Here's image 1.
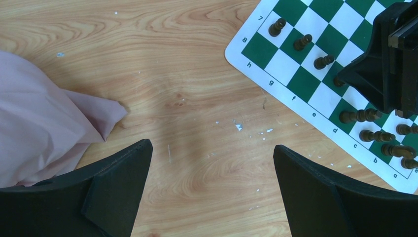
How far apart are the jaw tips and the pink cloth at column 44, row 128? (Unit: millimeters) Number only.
135
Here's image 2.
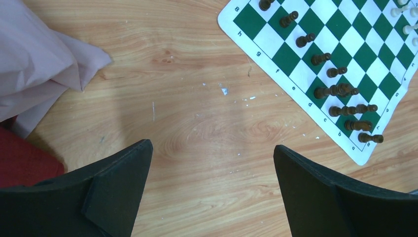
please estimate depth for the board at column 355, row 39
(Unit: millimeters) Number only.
351
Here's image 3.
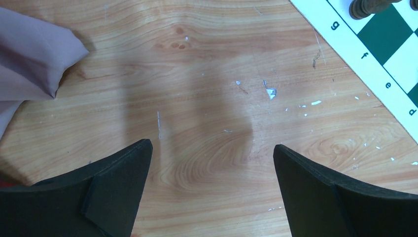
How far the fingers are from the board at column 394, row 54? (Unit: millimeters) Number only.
176
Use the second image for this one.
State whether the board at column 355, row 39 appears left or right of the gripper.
right
